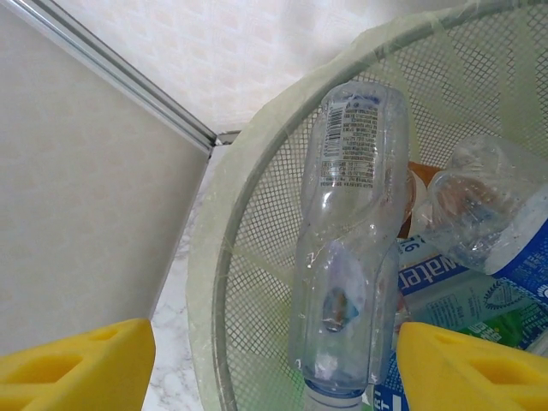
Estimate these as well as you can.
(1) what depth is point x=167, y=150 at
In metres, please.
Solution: About 0.720 m.
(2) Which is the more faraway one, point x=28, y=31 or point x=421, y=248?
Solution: Point x=28, y=31 is more distant.
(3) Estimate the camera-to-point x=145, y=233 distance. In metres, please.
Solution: Roughly 0.686 m from the viewpoint.
